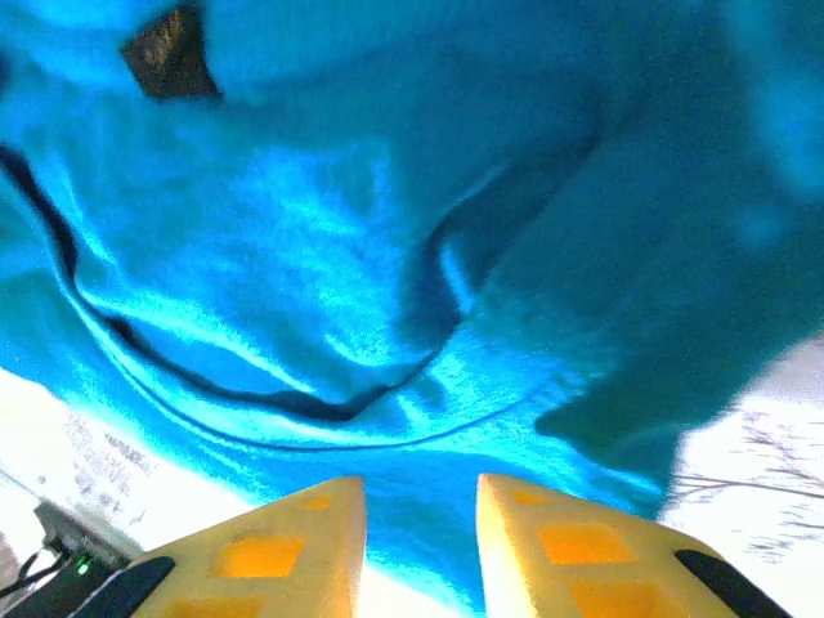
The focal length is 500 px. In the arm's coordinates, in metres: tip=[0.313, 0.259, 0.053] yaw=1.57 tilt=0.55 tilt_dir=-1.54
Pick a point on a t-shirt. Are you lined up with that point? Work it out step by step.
T-shirt: pixel (323, 258)
Where the gripper would land: (460, 449)
Error right in the picture ≈ -0.025 m
Error up in the picture ≈ 0.041 m
Picture right, in the arm's axes = (cos(yaw), sin(yaw)) = (cos(1.57), sin(1.57)) = (0.001, 1.000)
Picture up, in the arm's axes = (-sin(yaw), cos(yaw)) = (-1.000, 0.001)
Move = error right · picture right + error up · picture up = -0.025 · (0.001, 1.000) + 0.041 · (-1.000, 0.001) = (-0.041, -0.025) m
Goal = tip + move = (0.313, 0.259) + (-0.041, -0.025) = (0.272, 0.234) m
Distance to move = √((-0.041)² + (-0.025)²) = 0.048 m
Lined up (within 0.02 m)? 0.048 ≥ 0.02, so no
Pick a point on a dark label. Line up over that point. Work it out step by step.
Dark label: pixel (169, 53)
Where the gripper would land: (460, 449)
Error right in the picture ≈ -0.059 m
Error up in the picture ≈ 0.075 m
Picture right, in the arm's axes = (cos(yaw), sin(yaw)) = (cos(1.57), sin(1.57)) = (0.001, 1.000)
Picture up, in the arm's axes = (-sin(yaw), cos(yaw)) = (-1.000, 0.001)
Move = error right · picture right + error up · picture up = -0.059 · (0.001, 1.000) + 0.075 · (-1.000, 0.001) = (-0.075, -0.059) m
Goal = tip + move = (0.313, 0.259) + (-0.075, -0.059) = (0.238, 0.200) m
Distance to move = √((-0.075)² + (-0.059)²) = 0.095 m
Lined up before the move (within 0.02 m)? 0.095 ≥ 0.02, so no
